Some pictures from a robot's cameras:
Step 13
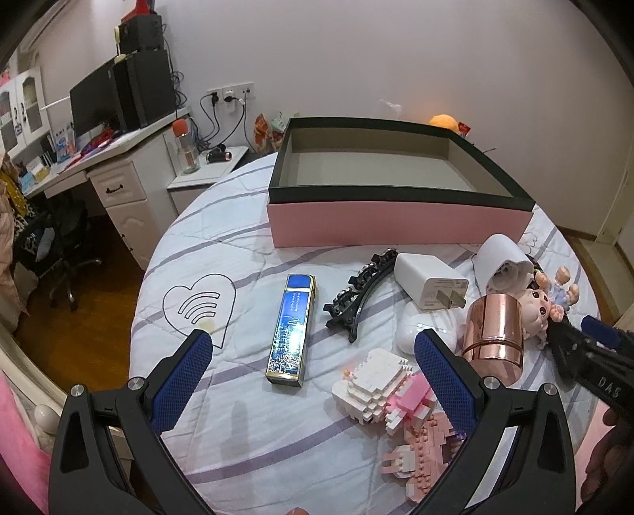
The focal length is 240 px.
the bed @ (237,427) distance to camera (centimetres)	11.3
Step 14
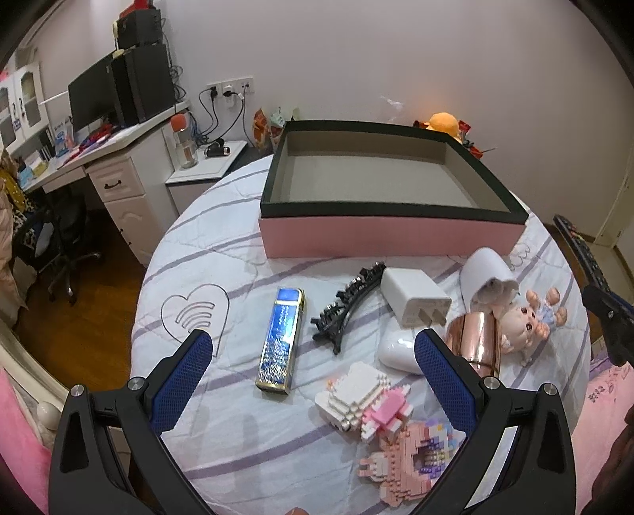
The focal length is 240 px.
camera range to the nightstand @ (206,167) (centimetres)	97.1
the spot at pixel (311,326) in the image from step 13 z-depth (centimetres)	16.1
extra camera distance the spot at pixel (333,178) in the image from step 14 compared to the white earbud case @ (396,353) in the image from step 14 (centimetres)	16.7
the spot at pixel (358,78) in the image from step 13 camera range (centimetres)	89.1
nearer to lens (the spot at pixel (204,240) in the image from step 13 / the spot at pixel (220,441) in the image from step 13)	spot at pixel (220,441) in the image from step 13
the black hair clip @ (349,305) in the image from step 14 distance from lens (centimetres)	18.0
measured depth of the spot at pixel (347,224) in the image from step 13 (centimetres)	20.3
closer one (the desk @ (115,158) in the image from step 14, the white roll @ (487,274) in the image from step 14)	white roll
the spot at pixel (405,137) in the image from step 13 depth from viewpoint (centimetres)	35.3
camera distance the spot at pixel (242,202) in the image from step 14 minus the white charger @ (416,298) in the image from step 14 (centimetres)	13.6
